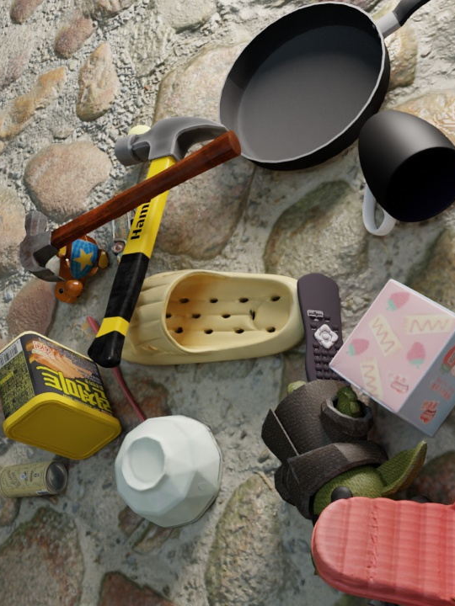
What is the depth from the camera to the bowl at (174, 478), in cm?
79.1
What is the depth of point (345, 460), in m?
0.64
